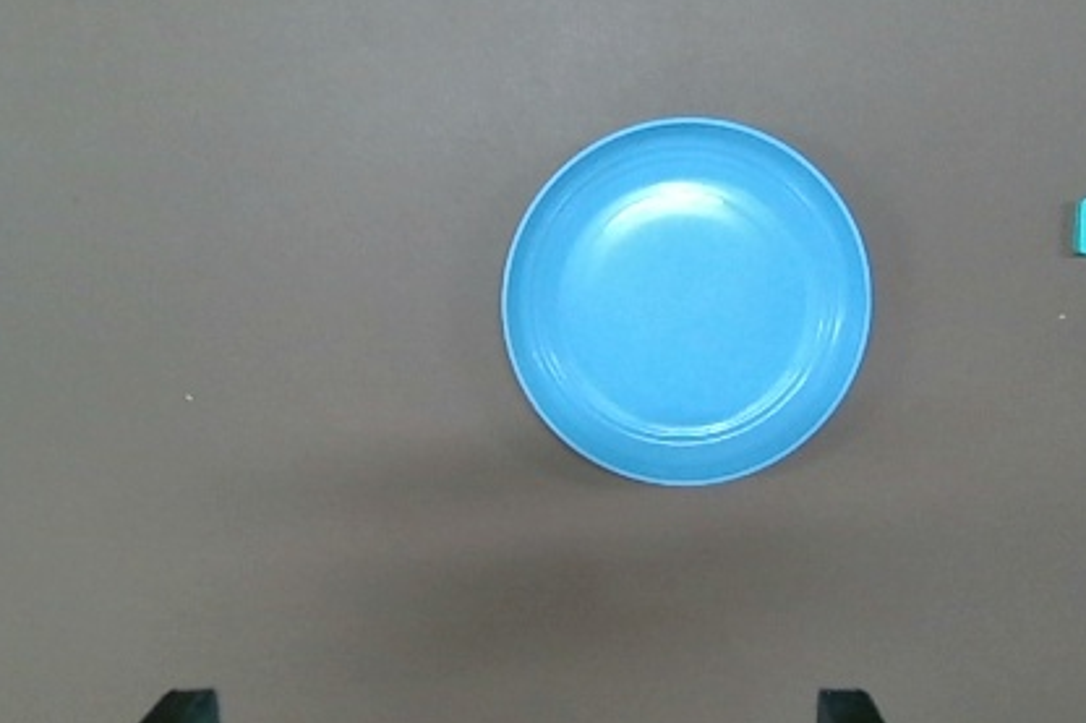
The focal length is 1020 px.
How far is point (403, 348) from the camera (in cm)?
56.7
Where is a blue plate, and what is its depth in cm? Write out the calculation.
Location: (685, 291)
Endpoints: (687, 118), (687, 484)
Size in pixels = 484 − 118 = 366 px
Actual size ≈ 19.7 cm
Depth = focal length × actual size / size in pixels = 1020 × 19.7 / 366 = 54.9 cm
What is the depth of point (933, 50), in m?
0.549
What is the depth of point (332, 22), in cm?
54.5
